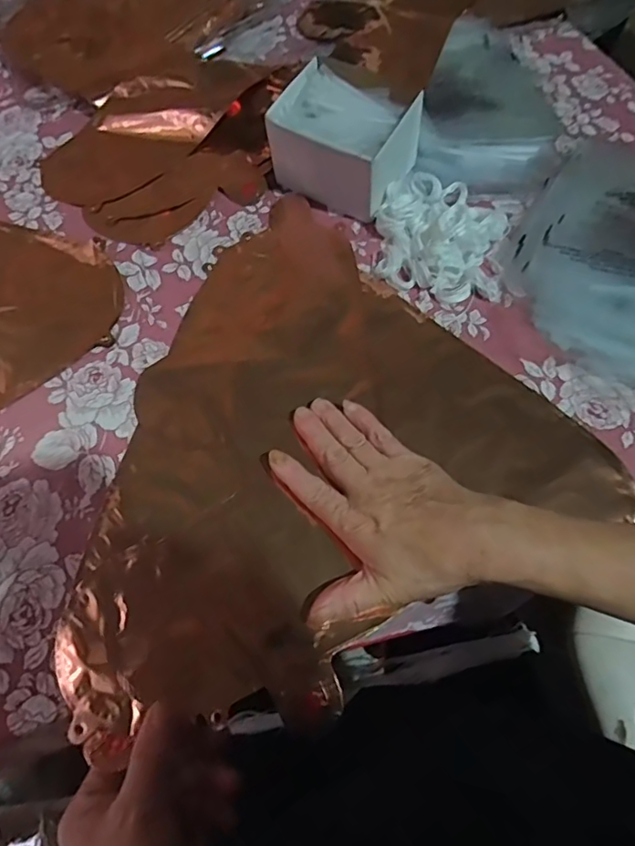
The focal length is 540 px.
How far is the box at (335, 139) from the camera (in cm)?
51.0
